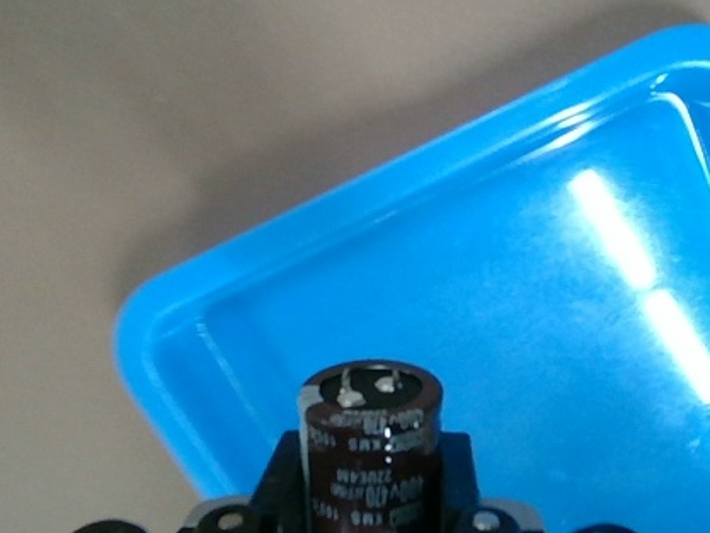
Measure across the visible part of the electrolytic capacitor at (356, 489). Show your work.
Physical size ≈ 2.7 cm
Edges: (305, 489), (440, 489)
Size in pixels = 440 - 305 = 135 px
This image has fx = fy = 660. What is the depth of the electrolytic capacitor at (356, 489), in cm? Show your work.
Depth = focal length × physical size / size in pixels = 660 × 2.7 / 135 = 13.2 cm
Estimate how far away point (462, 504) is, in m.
0.13
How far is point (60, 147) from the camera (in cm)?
25.5
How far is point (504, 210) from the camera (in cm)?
25.7
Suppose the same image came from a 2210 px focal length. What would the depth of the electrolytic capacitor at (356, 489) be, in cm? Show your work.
Depth = focal length × physical size / size in pixels = 2210 × 2.7 / 135 = 44.2 cm
